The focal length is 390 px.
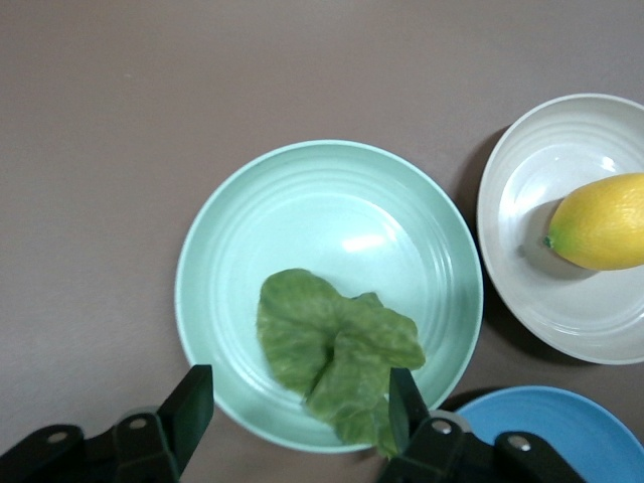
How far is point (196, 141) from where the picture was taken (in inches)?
10.94

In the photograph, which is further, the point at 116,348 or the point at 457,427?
the point at 116,348

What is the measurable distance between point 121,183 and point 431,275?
226 mm

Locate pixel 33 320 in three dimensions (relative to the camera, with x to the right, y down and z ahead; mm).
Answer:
(-190, 49, 252)

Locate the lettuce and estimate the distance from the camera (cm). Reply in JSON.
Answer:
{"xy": [334, 352], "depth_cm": 24.9}

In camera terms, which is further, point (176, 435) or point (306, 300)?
point (306, 300)

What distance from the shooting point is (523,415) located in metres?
0.272

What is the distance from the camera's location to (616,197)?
0.821ft

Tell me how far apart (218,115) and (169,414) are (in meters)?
0.220

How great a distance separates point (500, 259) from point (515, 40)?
0.607 ft

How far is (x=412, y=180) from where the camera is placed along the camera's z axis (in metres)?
0.269

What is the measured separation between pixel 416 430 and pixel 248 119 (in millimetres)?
240

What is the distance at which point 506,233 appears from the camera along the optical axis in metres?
0.293

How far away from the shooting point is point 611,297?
299 mm

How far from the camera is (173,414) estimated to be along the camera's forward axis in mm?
120

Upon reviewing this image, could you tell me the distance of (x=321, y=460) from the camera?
26.6cm

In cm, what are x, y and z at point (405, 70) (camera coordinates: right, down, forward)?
(6.3, -13.7, 30.4)
